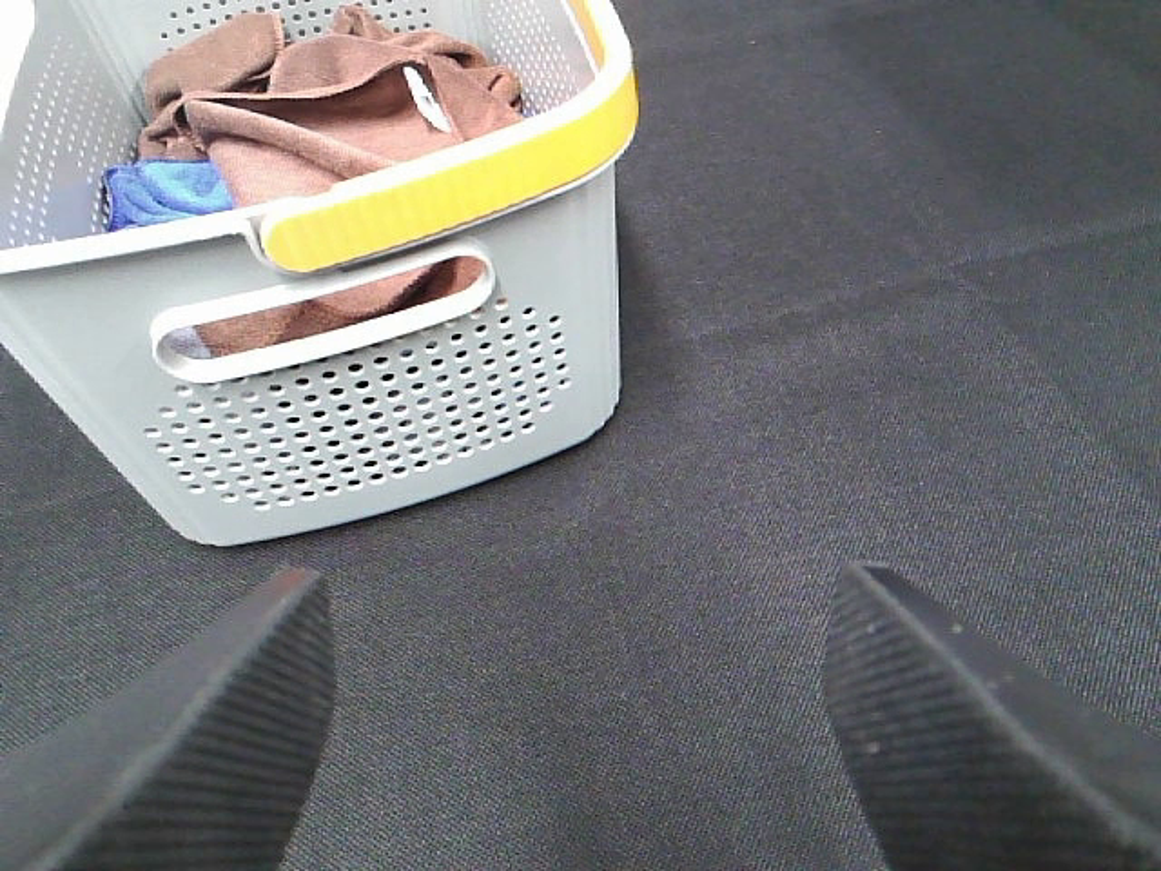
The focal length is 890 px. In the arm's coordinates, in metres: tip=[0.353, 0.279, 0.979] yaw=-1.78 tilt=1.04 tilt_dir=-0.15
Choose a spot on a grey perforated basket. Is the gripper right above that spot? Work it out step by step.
Grey perforated basket: pixel (380, 400)
Spot straight below the gripper: below the image
Offset right in the image ≈ -0.094 m
Offset up in the image ≈ 0.177 m
Image right, in the arm's axes = (cos(yaw), sin(yaw)) = (cos(-1.78), sin(-1.78)) = (-0.208, -0.978)
Image up, in the arm's axes = (-sin(yaw), cos(yaw)) = (0.978, -0.208)
Move = offset right * image right + offset up * image up = -0.094 * (-0.208, -0.978) + 0.177 * (0.978, -0.208) = (0.193, 0.055) m
Goal = tip + move = (0.353, 0.279) + (0.193, 0.055) = (0.546, 0.334) m
Length of the move = sqrt(0.193^2 + 0.055^2) = 0.201 m
Lined up (within 0.02 m)? 0.201 >= 0.02, so no
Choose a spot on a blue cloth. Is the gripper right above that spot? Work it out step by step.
Blue cloth: pixel (160, 189)
Spot straight below the gripper: below the image
Offset right in the image ≈ -0.236 m
Offset up in the image ≈ 0.337 m
Image right, in the arm's axes = (cos(yaw), sin(yaw)) = (cos(-1.78), sin(-1.78)) = (-0.208, -0.978)
Image up, in the arm's axes = (-sin(yaw), cos(yaw)) = (0.978, -0.208)
Move = offset right * image right + offset up * image up = -0.236 * (-0.208, -0.978) + 0.337 * (0.978, -0.208) = (0.379, 0.161) m
Goal = tip + move = (0.353, 0.279) + (0.379, 0.161) = (0.732, 0.440) m
Length of the move = sqrt(0.379^2 + 0.161^2) = 0.412 m
Lined up (within 0.02 m)? 0.412 >= 0.02, so no
